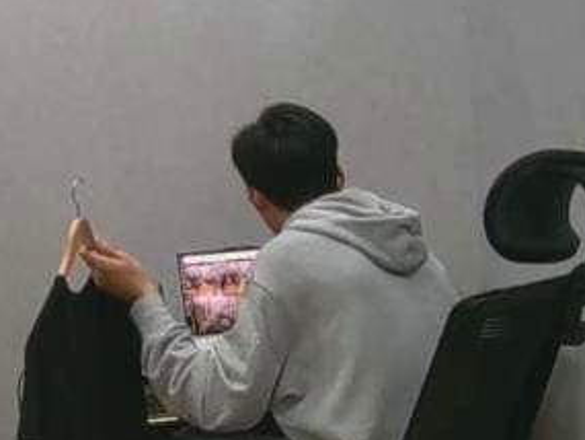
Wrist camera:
Prompt: Need depth of the point at 122,163 from the camera. (in m)
Response: I'd say 2.28 metres.

Prompt: How much farther away does the point at 399,260 sit than the point at 462,325, in m?
Response: Around 0.26 metres, I think.

Prompt: Next, the distance between the point at 210,399 and the point at 222,247. (in m)
Response: Close to 1.08 metres.

Prompt: What's the camera depth reading for the point at 222,247, in m?
Response: About 2.34 metres from the camera.

Prompt: Is the separation between the point at 579,181 and the camera under 0.9 metres? (yes/no)
Response: No.

